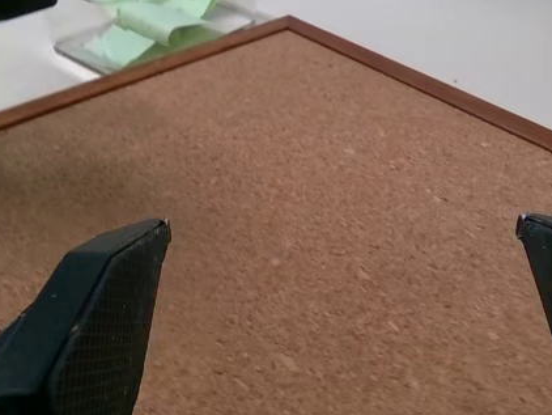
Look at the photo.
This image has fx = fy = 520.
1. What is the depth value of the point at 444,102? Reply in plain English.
Somewhere near 12.2 inches.
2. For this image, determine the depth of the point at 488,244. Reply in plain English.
About 8.6 inches.
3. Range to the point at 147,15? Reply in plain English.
The point at 147,15 sits about 14.7 inches away.
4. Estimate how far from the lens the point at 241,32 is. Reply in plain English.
It's 15.3 inches away.
